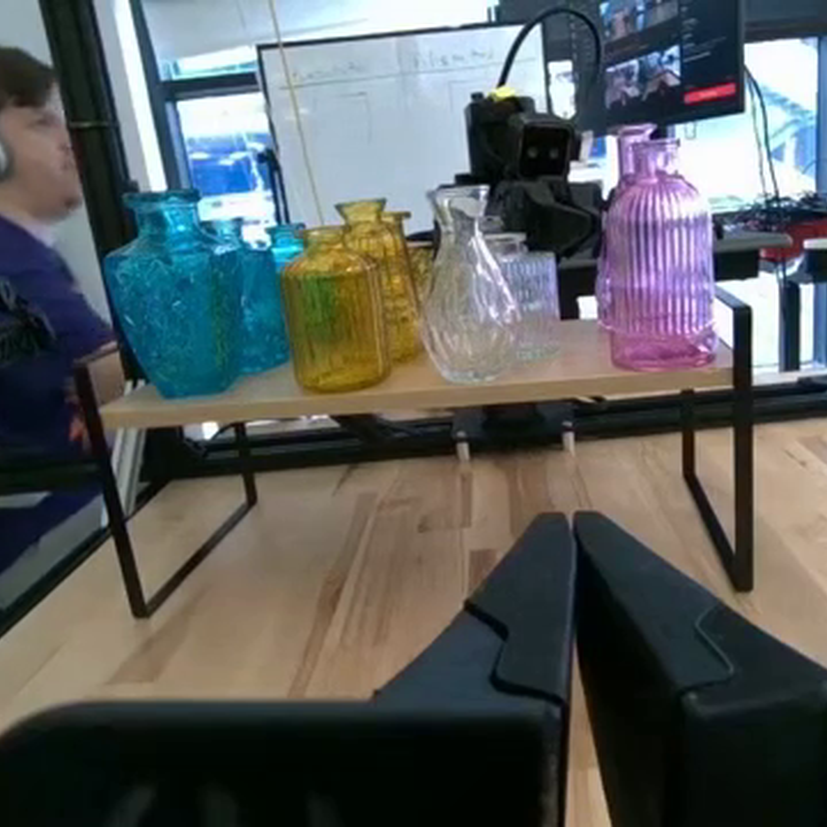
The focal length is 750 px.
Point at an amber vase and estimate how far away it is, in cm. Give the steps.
Position in the image: (331, 276)
Edge pixels: (324, 227), (343, 389)
Size in the image = √((343 − 324)² + (389 − 227)²) = 163 px
True size ≈ 10.3 cm
Distance = focal length × true size / size in the image = 750 × 10.3 / 163 = 47.4 cm
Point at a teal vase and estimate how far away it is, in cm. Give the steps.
Position in the image: (173, 274)
Edge pixels: (172, 191), (172, 396)
Size in the image = 396 − 191 = 205 px
True size ≈ 12.7 cm
Distance = focal length × true size / size in the image = 750 × 12.7 / 205 = 46.5 cm
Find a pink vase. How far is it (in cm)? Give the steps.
Position in the image: (658, 221)
Edge pixels: (656, 141), (662, 368)
Size in the image = √((662 − 656)² + (368 − 141)²) = 227 px
True size ≈ 13.1 cm
Distance = focal length × true size / size in the image = 750 × 13.1 / 227 = 43.3 cm
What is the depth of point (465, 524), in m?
0.61
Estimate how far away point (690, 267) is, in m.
0.43
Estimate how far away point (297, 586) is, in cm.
52.9
